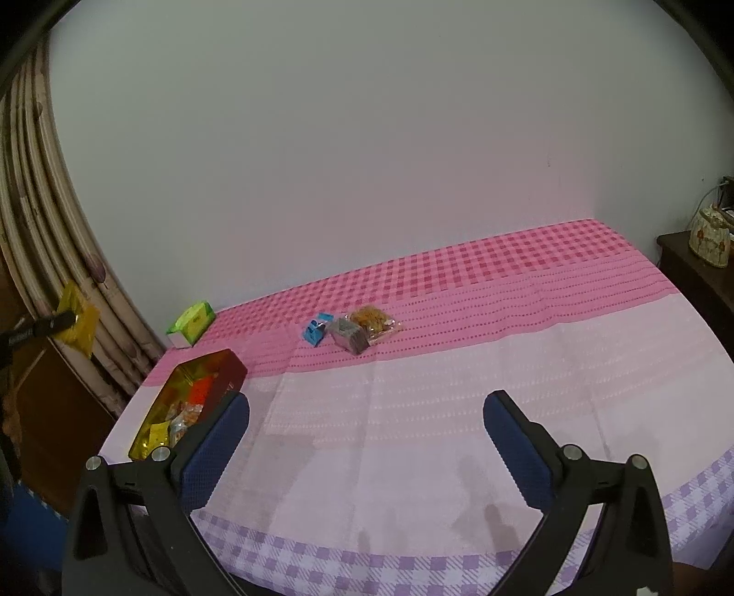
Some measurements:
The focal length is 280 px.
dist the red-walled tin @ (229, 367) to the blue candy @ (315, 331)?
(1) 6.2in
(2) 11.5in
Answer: 1
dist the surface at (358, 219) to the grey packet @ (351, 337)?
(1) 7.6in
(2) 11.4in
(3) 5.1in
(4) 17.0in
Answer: 2
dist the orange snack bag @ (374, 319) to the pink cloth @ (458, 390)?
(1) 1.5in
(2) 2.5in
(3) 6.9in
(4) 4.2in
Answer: 3
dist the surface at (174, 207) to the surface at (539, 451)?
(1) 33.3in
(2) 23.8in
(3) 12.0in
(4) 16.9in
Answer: 1
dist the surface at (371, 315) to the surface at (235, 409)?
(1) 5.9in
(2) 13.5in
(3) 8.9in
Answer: 2
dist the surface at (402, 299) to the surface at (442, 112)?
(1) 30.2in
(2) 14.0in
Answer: 2
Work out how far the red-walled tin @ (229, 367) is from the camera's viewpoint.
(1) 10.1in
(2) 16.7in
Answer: 2
